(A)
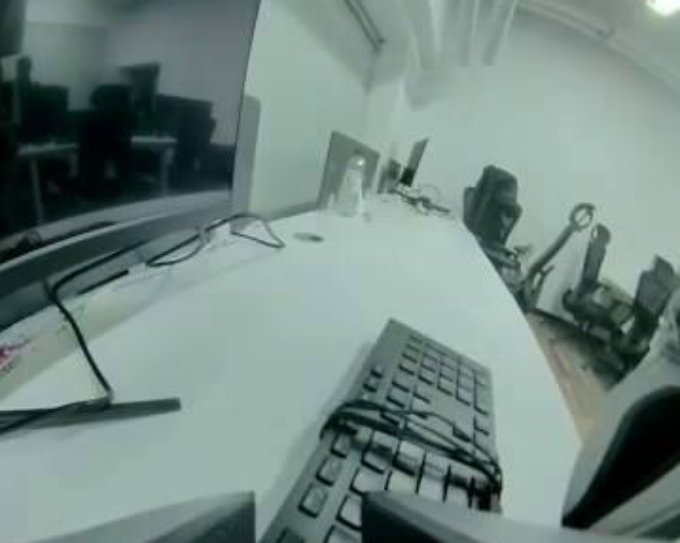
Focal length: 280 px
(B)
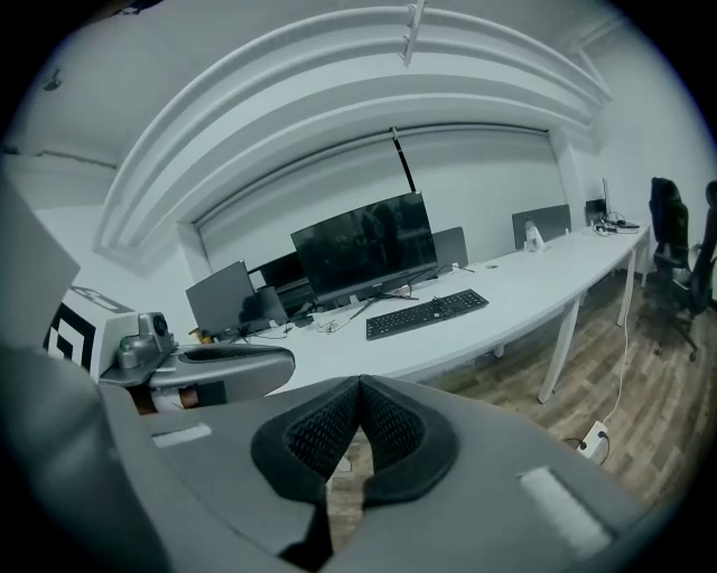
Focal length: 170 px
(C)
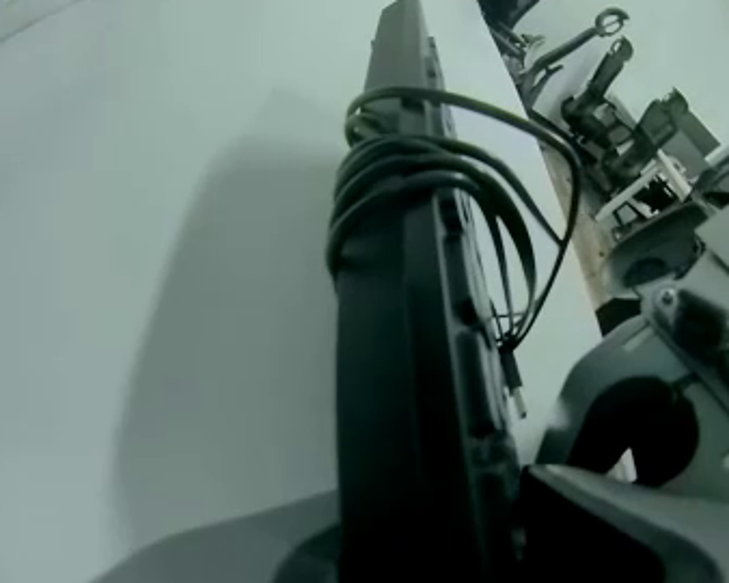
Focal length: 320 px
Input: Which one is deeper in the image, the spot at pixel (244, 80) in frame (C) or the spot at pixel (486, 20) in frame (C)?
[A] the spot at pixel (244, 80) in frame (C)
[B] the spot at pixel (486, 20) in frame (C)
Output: B
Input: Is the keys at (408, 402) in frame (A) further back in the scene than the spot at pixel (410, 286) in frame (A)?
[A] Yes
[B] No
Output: B
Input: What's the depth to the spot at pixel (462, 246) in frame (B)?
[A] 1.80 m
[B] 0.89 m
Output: B
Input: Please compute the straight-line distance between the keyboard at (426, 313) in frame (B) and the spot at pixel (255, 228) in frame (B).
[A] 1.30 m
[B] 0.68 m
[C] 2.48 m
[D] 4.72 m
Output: A
